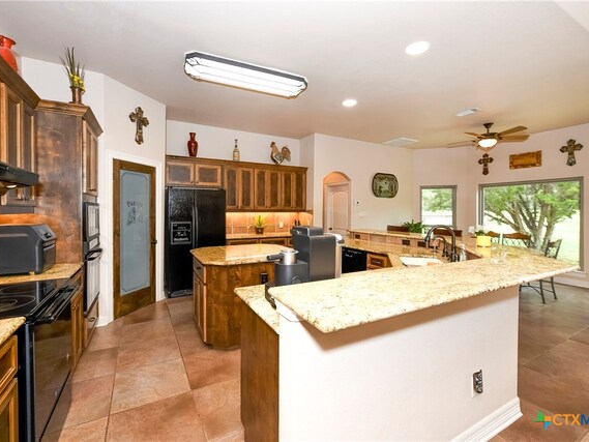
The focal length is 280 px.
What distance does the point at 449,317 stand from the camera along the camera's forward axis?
1.42 m

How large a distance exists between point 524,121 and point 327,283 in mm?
5454

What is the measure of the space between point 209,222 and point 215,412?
2.94 m

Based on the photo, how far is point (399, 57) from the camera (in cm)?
274

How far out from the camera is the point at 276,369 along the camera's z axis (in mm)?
1172

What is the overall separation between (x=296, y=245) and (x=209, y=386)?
1494 mm

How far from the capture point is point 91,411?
6.01 ft

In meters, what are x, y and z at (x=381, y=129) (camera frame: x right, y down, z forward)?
(1.62, -1.71, 5.20)

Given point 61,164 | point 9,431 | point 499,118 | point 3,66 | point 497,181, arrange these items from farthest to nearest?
point 497,181, point 499,118, point 61,164, point 3,66, point 9,431

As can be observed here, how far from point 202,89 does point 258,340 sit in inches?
129

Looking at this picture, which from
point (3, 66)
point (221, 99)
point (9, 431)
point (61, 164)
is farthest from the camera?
point (221, 99)

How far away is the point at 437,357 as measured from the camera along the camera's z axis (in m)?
1.39

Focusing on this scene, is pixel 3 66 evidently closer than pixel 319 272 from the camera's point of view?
No

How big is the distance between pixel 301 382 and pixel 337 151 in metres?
5.29

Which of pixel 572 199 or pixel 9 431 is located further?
pixel 572 199

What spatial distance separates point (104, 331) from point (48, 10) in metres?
2.99

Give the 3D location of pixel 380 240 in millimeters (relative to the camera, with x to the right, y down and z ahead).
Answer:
(1308, 301, 4246)

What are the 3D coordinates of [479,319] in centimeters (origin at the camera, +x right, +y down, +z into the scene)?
(102, 54, 154)

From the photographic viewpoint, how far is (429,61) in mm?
2817

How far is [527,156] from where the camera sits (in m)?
5.59

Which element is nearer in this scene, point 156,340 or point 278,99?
point 156,340

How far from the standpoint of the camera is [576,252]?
16.8 feet

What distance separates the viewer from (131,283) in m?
3.58
